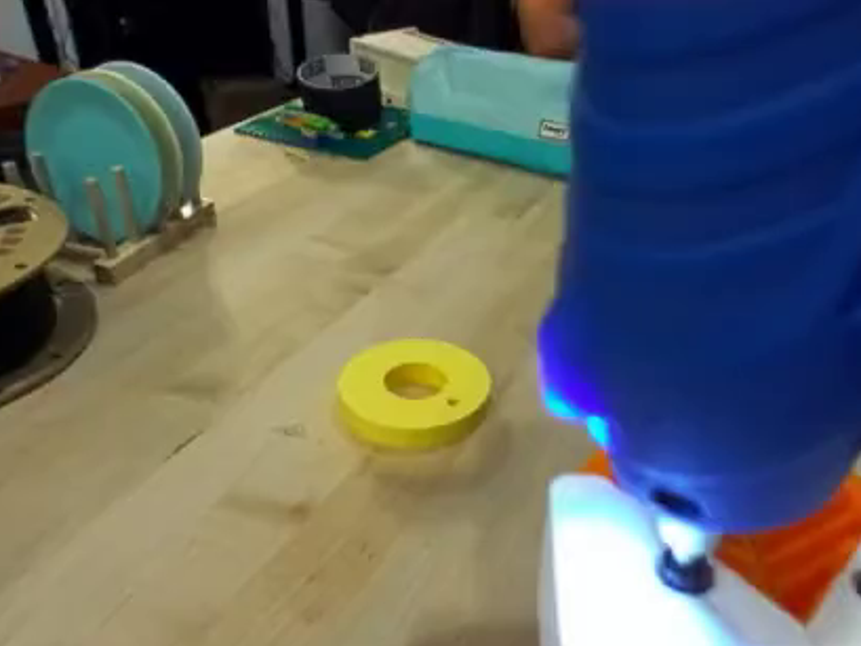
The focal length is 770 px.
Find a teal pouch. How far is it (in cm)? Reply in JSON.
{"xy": [489, 97], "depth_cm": 77.7}
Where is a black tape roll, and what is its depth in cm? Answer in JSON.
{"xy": [339, 76], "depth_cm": 81.4}
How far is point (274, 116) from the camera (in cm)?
85.3
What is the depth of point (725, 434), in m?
0.112
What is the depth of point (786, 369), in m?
0.102
